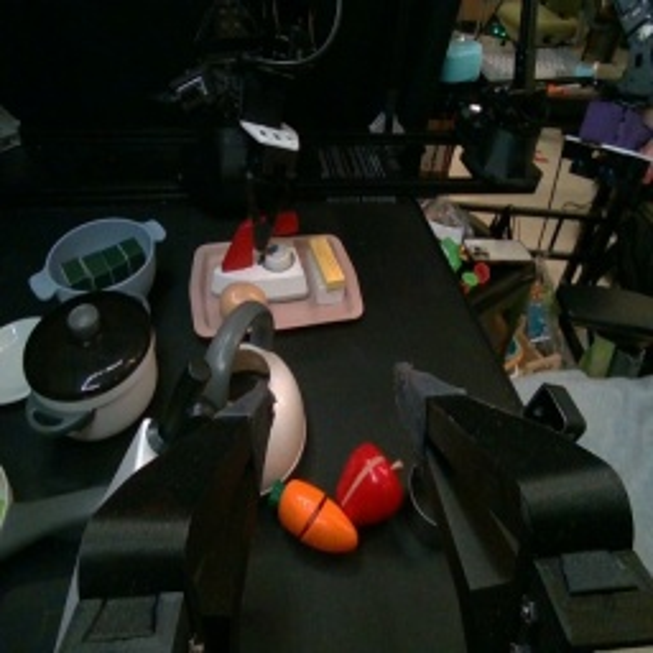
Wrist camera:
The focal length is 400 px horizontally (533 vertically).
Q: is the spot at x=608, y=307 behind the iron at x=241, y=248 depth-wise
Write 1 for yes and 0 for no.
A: 1
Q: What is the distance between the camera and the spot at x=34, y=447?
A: 39.1 centimeters
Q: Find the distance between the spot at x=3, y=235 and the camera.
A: 58.3 centimeters
